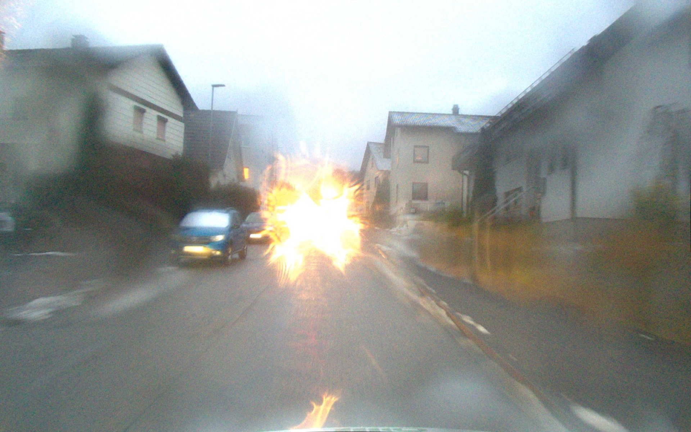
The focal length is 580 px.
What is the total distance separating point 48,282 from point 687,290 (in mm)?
10685

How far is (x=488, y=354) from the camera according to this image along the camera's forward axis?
6.45 m

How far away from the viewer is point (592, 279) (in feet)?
30.0

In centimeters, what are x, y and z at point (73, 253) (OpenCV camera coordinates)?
(-789, 112, 1650)

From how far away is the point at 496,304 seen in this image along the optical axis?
31.3ft

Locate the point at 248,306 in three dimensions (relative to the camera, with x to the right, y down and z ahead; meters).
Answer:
(-1.69, 1.47, 9.56)

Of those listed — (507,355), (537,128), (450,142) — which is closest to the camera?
(507,355)

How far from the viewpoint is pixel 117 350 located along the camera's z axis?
255 inches

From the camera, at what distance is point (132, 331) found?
7375 mm

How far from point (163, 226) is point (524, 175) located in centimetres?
1539

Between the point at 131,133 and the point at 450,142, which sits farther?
the point at 450,142

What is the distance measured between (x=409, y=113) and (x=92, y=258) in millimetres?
36068

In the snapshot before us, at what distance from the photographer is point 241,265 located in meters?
16.8

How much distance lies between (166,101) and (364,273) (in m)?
20.0

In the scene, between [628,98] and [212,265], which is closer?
[628,98]

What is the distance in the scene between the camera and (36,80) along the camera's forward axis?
26.0 metres

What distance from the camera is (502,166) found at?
21272mm

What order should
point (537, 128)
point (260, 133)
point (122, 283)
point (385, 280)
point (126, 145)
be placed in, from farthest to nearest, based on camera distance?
point (260, 133) → point (126, 145) → point (537, 128) → point (385, 280) → point (122, 283)

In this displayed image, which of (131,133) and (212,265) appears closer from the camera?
(212,265)

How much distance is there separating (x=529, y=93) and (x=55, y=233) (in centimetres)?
1387

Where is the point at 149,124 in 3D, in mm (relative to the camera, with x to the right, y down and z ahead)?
(-10015, -4154, 28808)

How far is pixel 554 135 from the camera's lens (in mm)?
16179

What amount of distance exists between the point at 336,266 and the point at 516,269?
219 inches
